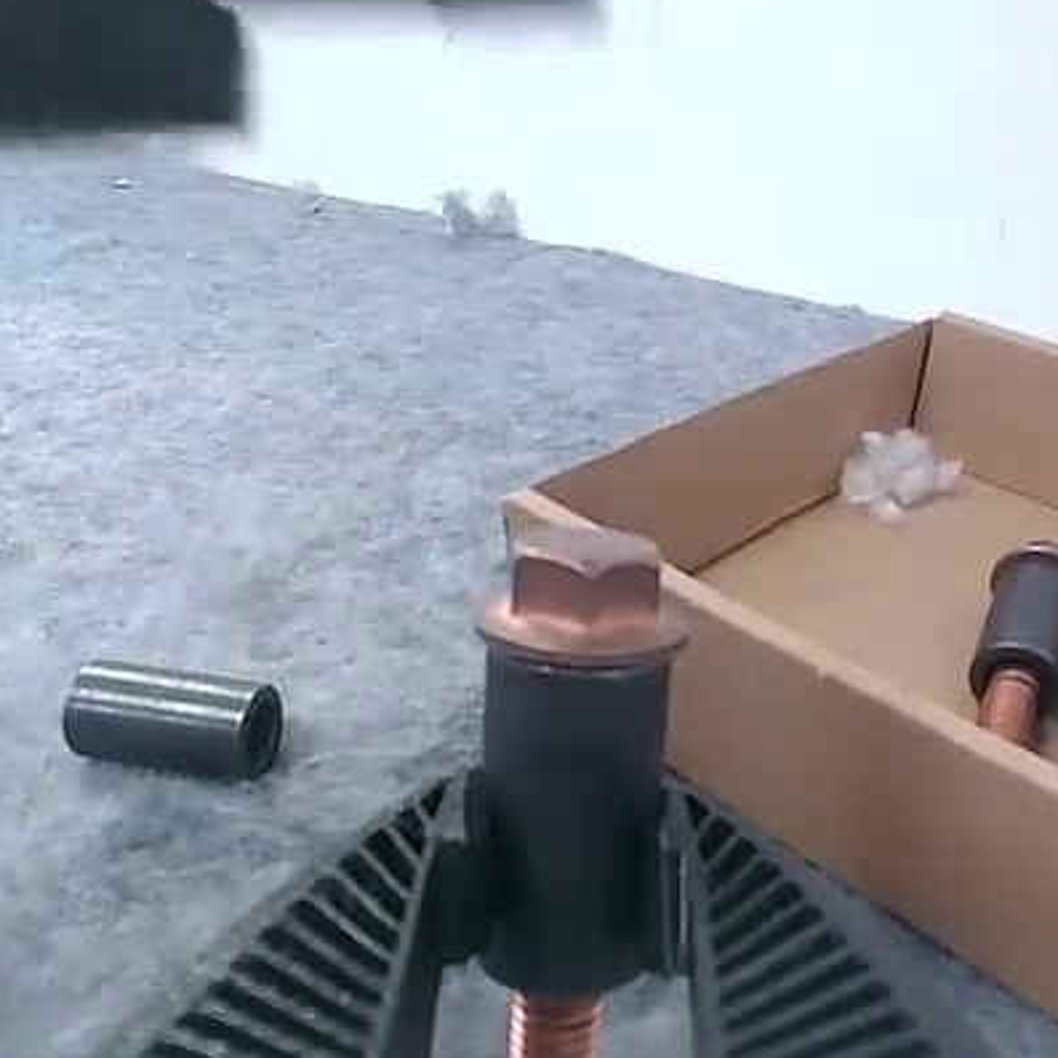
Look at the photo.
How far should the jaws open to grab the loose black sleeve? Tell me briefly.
Something like 1.8 centimeters.
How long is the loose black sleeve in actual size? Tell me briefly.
About 3.5 centimeters, I think.
